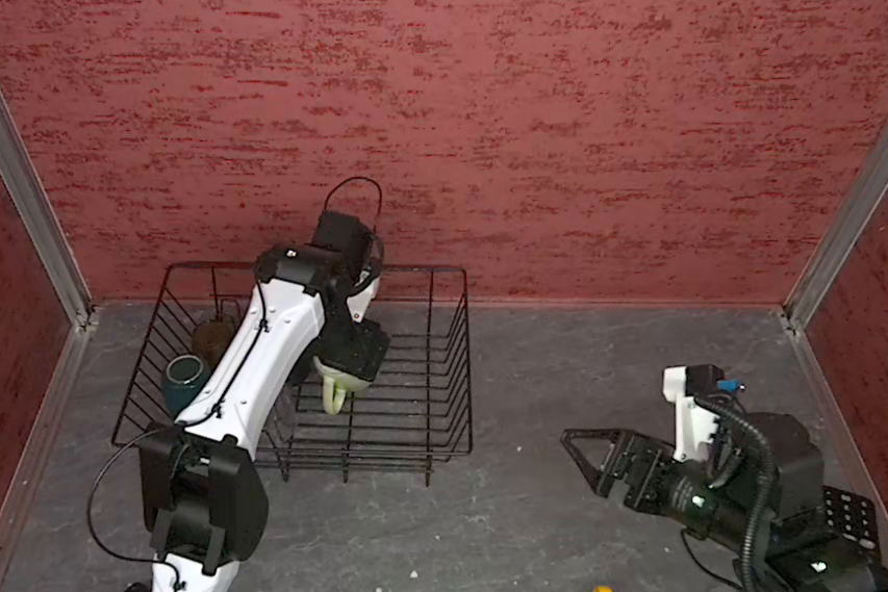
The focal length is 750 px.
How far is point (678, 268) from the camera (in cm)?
121.4
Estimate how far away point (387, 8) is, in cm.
89.4
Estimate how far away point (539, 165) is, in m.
1.060
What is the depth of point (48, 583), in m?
0.931
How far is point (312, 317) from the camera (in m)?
0.718
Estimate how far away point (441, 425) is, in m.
1.075
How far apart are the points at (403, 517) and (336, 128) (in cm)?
53.0
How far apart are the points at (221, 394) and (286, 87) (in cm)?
50.4
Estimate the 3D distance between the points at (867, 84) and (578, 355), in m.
0.518
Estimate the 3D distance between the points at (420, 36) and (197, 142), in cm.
33.9
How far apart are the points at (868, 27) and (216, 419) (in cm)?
90.8
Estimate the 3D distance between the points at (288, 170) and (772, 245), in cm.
75.9
